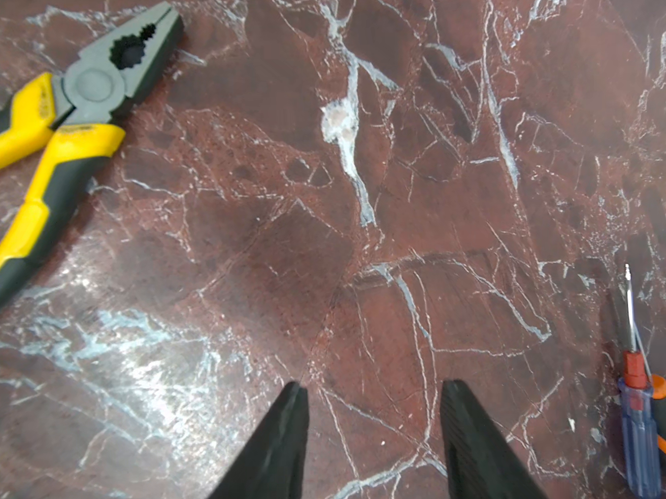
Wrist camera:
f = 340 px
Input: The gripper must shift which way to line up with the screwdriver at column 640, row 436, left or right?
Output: To center on the screwdriver at column 640, row 436, the arm must translate right.
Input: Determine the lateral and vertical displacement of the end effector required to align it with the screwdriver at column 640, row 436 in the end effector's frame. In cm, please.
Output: To line the gripper up with the screwdriver at column 640, row 436 in its own frame, it should move 18.9 cm to the right and 16.0 cm down.
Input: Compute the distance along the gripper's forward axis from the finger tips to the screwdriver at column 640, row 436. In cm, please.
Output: The gripper's remaining advance to be level with the screwdriver at column 640, row 436 is 8.2 cm.
